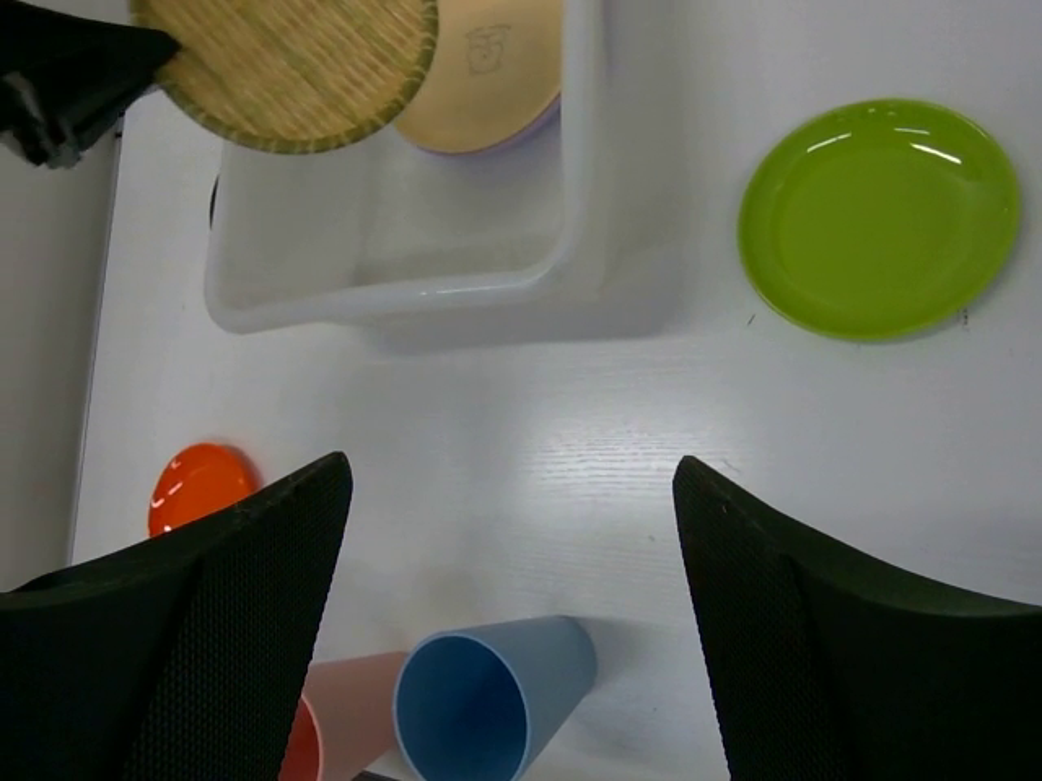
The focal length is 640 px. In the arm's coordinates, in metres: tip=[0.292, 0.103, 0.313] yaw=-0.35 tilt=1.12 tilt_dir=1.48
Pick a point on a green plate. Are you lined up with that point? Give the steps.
Green plate: pixel (881, 215)
Spot straight below the gripper: (745, 491)
Offset right in the picture ≈ 0.091 m
Offset up in the picture ≈ 0.167 m
Picture right, in the arm's axes = (cos(yaw), sin(yaw)) = (cos(-0.35), sin(-0.35)) = (0.939, -0.343)
Picture up, in the arm's axes = (-sin(yaw), cos(yaw)) = (0.343, 0.939)
Move = offset right * picture right + offset up * picture up = 0.091 * (0.939, -0.343) + 0.167 * (0.343, 0.939) = (0.143, 0.126) m
Target = tip + move = (0.292, 0.103) + (0.143, 0.126) = (0.435, 0.229) m
Distance to move = sqrt(0.143^2 + 0.126^2) = 0.191 m
Lined up (within 0.02 m)? 0.191 >= 0.02, so no
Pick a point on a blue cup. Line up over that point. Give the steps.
Blue cup: pixel (485, 692)
Spot straight below the gripper: (745, 491)
Offset right in the picture ≈ -0.157 m
Offset up in the picture ≈ -0.129 m
Picture right, in the arm's axes = (cos(yaw), sin(yaw)) = (cos(-0.35), sin(-0.35)) = (0.939, -0.343)
Picture up, in the arm's axes = (-sin(yaw), cos(yaw)) = (0.343, 0.939)
Move = offset right * picture right + offset up * picture up = -0.157 * (0.939, -0.343) + (-0.129) * (0.343, 0.939) = (-0.192, -0.067) m
Target = tip + move = (0.292, 0.103) + (-0.192, -0.067) = (0.100, 0.036) m
Distance to move = sqrt((-0.192)^2 + (-0.067)^2) = 0.203 m
Lined up to begin with (within 0.02 m)? 0.203 >= 0.02, so no
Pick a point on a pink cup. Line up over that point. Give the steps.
Pink cup: pixel (342, 733)
Spot straight below the gripper: (745, 491)
Offset right in the picture ≈ -0.228 m
Offset up in the picture ≈ -0.150 m
Picture right, in the arm's axes = (cos(yaw), sin(yaw)) = (cos(-0.35), sin(-0.35)) = (0.939, -0.343)
Picture up, in the arm's axes = (-sin(yaw), cos(yaw)) = (0.343, 0.939)
Move = offset right * picture right + offset up * picture up = -0.228 * (0.939, -0.343) + (-0.150) * (0.343, 0.939) = (-0.266, -0.063) m
Target = tip + move = (0.292, 0.103) + (-0.266, -0.063) = (0.026, 0.040) m
Distance to move = sqrt((-0.266)^2 + (-0.063)^2) = 0.273 m
Lined up to begin with (within 0.02 m)? 0.273 >= 0.02, so no
